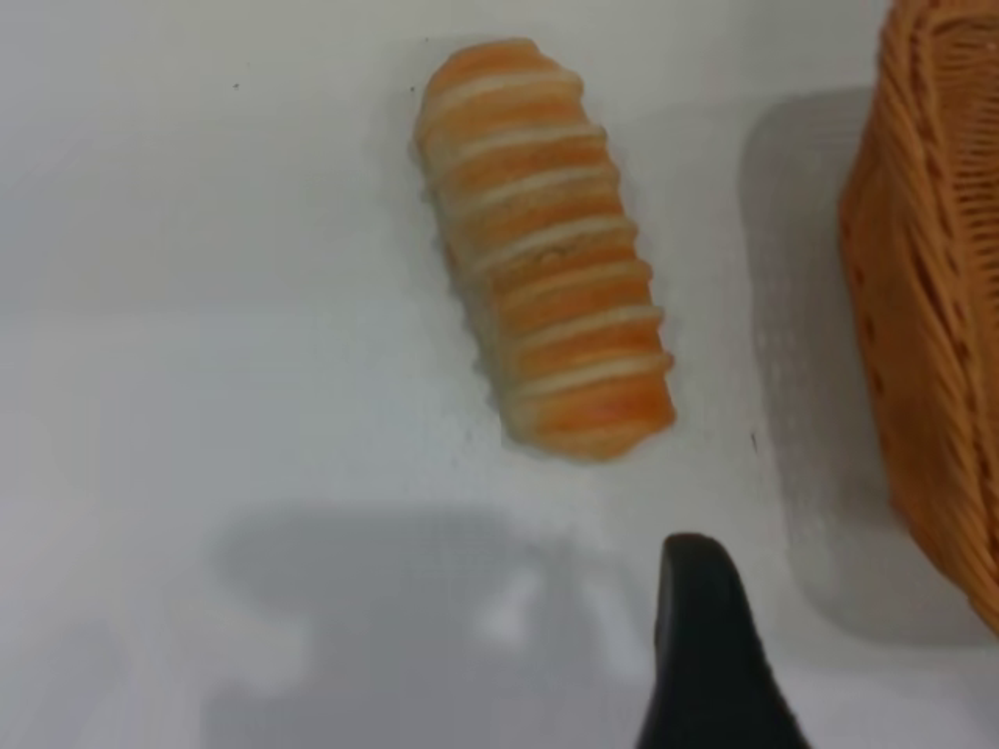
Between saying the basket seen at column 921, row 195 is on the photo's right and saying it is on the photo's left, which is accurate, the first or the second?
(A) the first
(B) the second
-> (A)
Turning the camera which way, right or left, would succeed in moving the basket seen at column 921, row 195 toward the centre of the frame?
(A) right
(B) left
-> (A)
